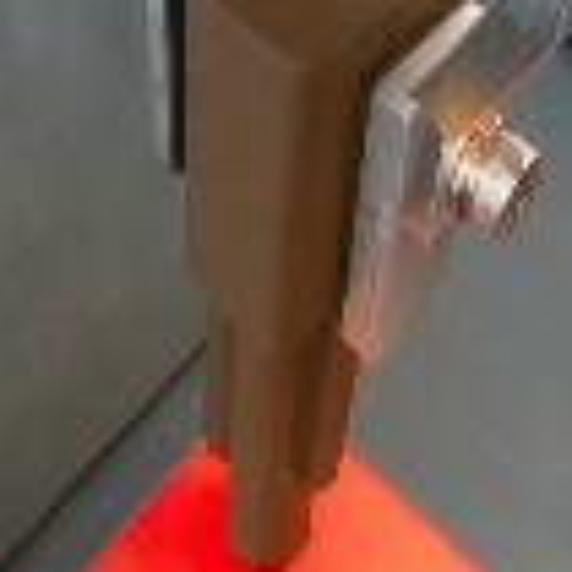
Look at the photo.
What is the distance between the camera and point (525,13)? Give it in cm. roughly 11.7 centimeters
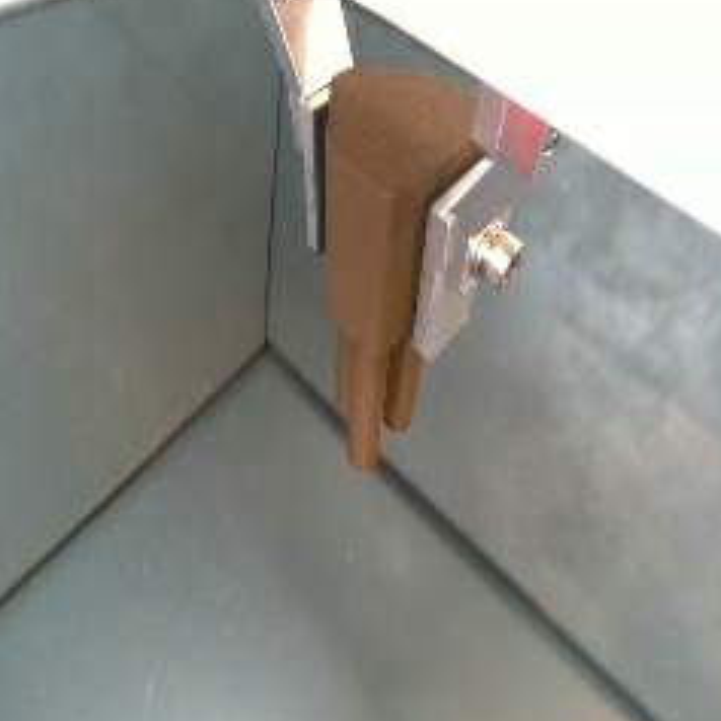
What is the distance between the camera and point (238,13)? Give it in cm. roughly 35.7 centimeters
